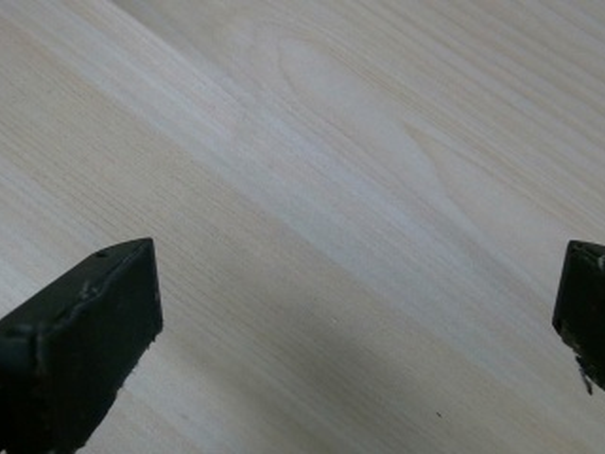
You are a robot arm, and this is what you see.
Quick one: depth of the surface at (207, 76)? 18 centimeters
Is the camera more than 9 centimeters away from the surface at (216, 239)? Answer yes or no. yes
How far does the camera sit from the surface at (74, 197)? 16 centimeters
From where this photo was taken, how far away is the surface at (437, 86)? 19 centimeters
Which of the two, the surface at (301, 279) or the surface at (184, 34), is further from the camera? the surface at (184, 34)
